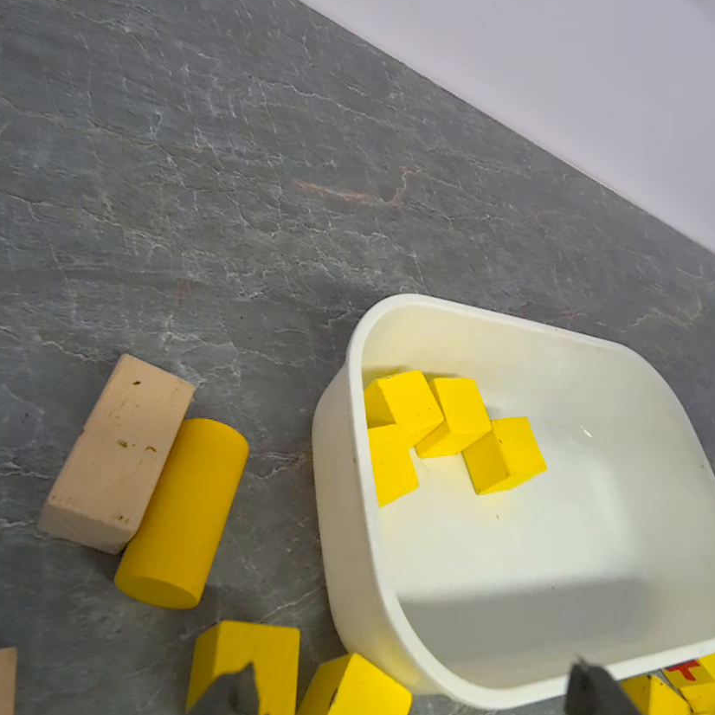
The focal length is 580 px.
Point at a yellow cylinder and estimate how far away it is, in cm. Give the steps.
Position in the image: (170, 549)
Edge pixels: (150, 500), (223, 528)
Size in the image = √((223 − 150)² + (528 − 500)²) = 78 px
True size ≈ 2.8 cm
Distance = focal length × true size ÷ size in the image = 580 × 2.8 ÷ 78 = 20.8 cm
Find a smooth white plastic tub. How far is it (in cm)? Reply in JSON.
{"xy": [596, 563], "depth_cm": 35.5}
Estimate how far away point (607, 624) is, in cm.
33.5
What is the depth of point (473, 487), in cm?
32.6
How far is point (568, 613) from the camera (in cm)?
32.5
